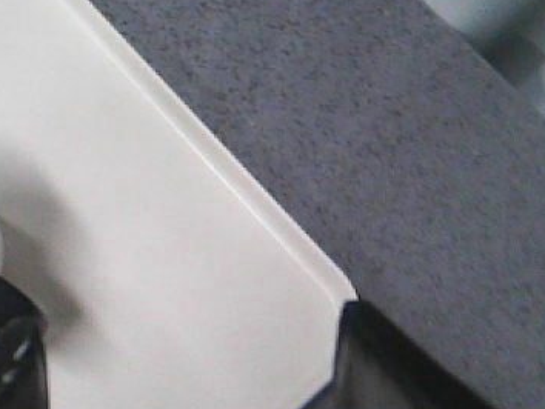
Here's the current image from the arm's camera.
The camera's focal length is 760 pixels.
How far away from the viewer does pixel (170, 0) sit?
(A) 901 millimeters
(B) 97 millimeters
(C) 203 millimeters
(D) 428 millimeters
(D) 428 millimeters
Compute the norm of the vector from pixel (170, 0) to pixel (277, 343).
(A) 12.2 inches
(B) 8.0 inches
(B) 8.0 inches
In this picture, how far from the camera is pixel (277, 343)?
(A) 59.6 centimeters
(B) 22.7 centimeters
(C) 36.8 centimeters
(C) 36.8 centimeters
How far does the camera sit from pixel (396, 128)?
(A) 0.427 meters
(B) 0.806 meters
(A) 0.427 meters
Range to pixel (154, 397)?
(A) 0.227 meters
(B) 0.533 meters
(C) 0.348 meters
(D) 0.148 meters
(C) 0.348 meters
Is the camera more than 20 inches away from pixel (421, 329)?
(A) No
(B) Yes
(A) No
